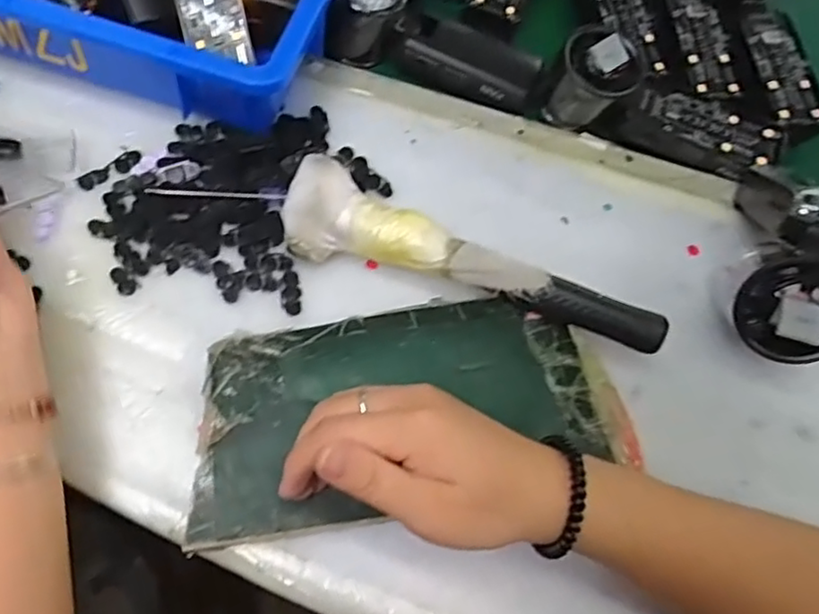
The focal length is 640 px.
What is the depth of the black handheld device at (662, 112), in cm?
43.6
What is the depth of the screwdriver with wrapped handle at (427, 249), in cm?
38.9
